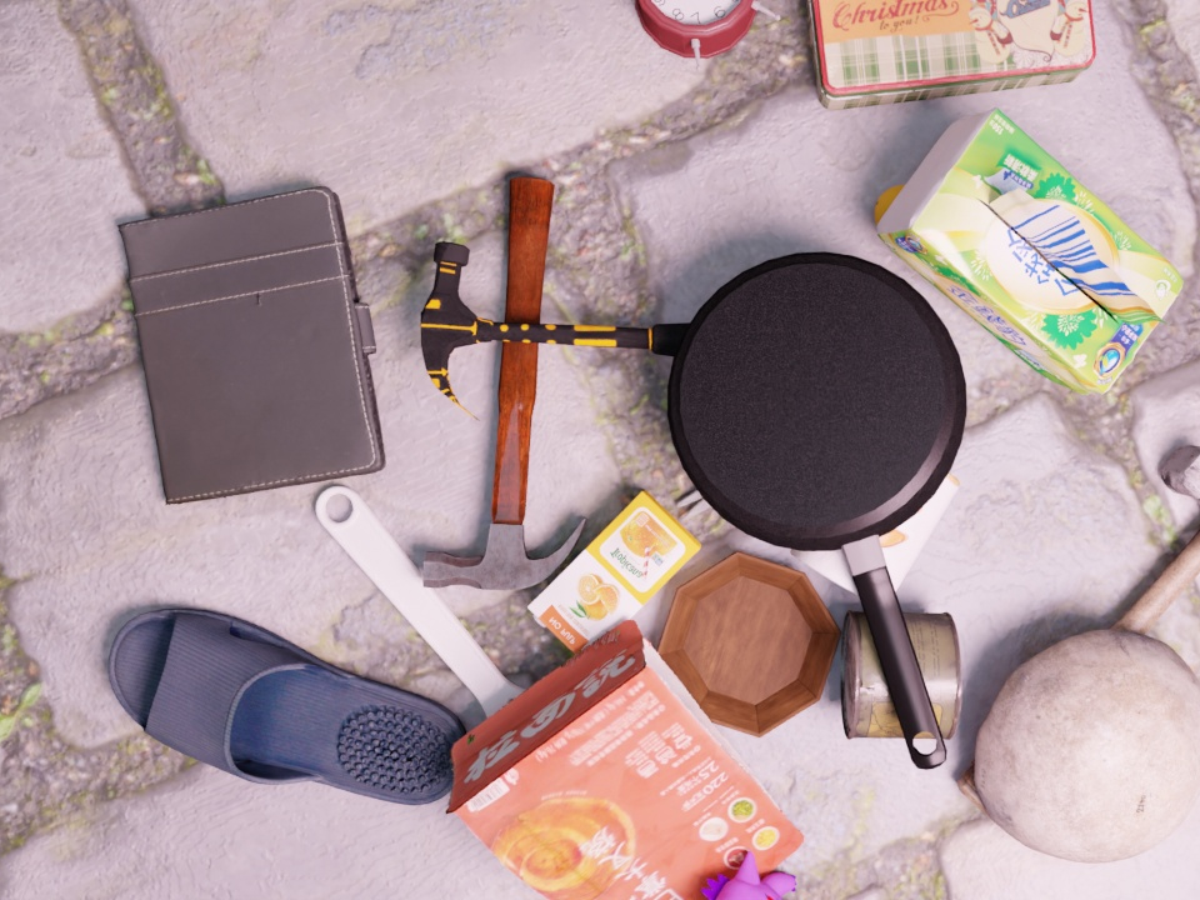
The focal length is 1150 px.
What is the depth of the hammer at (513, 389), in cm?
83.3
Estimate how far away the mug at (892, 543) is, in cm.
81.8
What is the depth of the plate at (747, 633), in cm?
84.1
